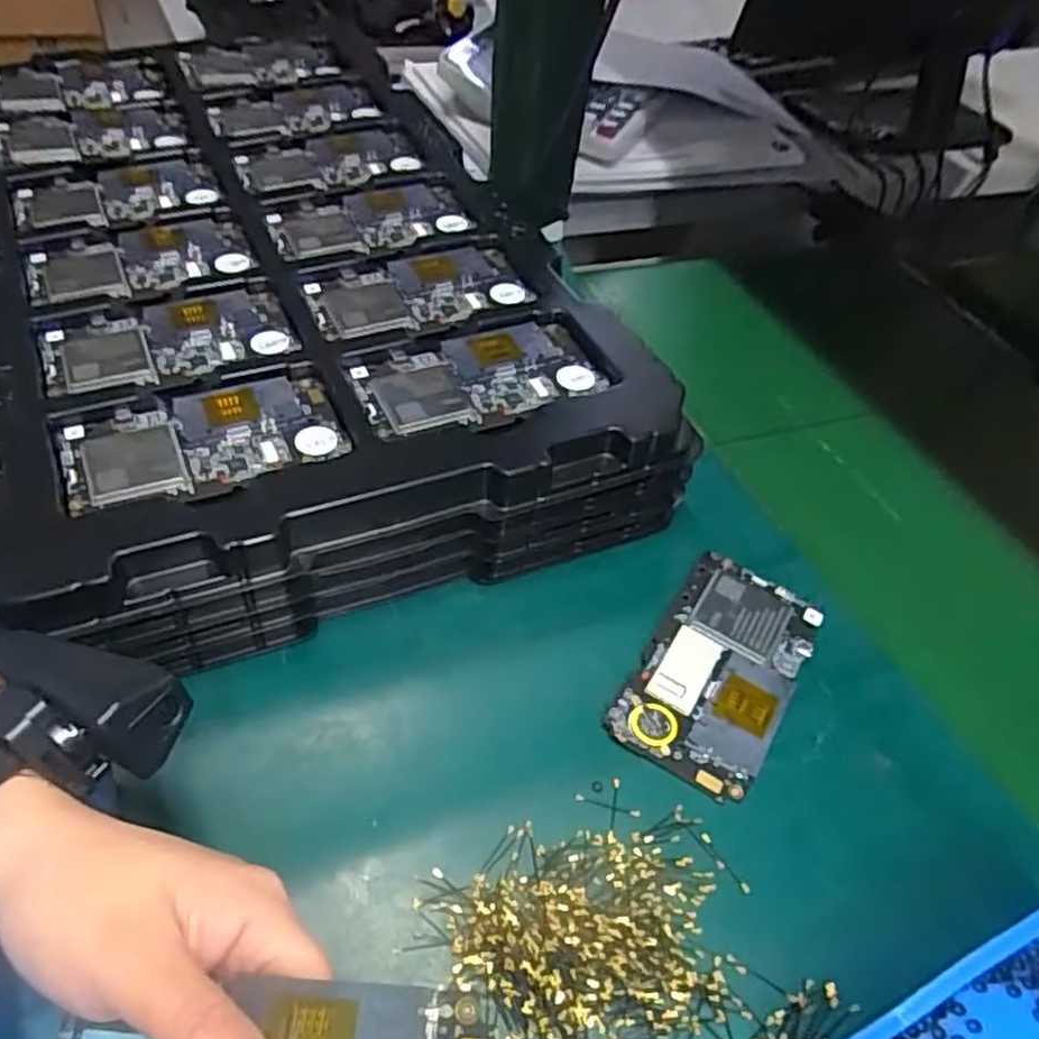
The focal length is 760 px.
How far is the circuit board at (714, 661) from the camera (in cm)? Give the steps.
Endpoints: (775, 583), (667, 771)
Physical size ≈ 10.3 cm
Size in pixels = √((775 − 667)² + (771 − 583)²) = 217 px
Distance from the camera = focal length × physical size ÷ size in pixels = 760 × 10.3 ÷ 217 = 36.1 cm
